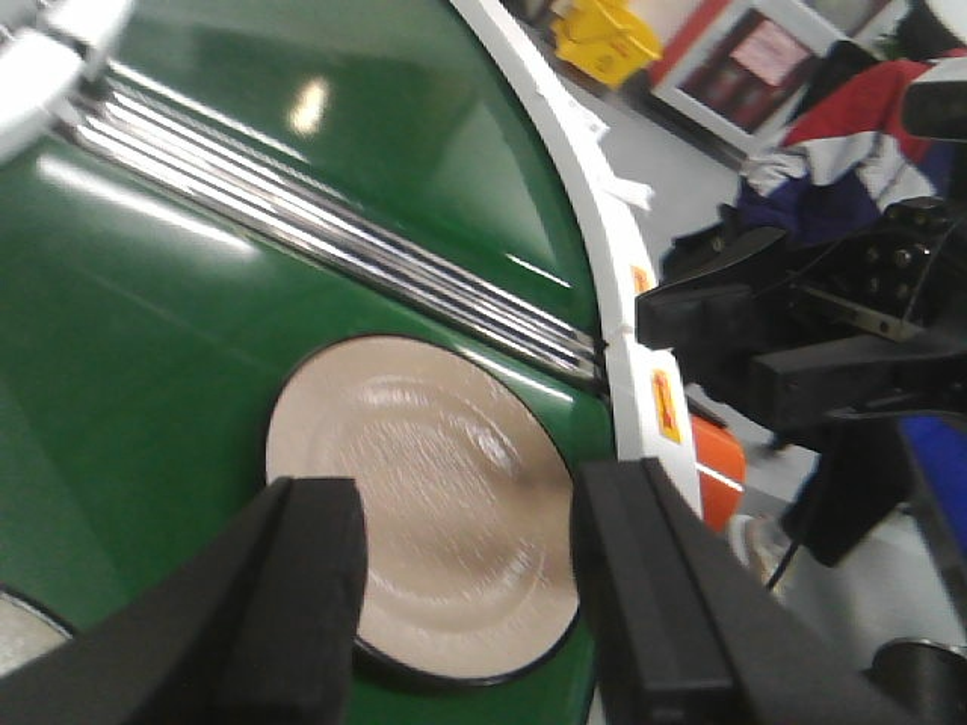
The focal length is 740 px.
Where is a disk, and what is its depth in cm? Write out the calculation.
Location: (425, 500)
Endpoints: (342, 341), (525, 668)
Size in the image = √((525 - 342)² + (668 - 341)²) = 375 px
Real size ≈ 22.8 cm
Depth = focal length · real size / size in the image = 740 · 22.8 / 375 = 45.0 cm
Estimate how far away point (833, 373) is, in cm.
25.7
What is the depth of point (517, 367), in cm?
62.8
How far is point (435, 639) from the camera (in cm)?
39.6
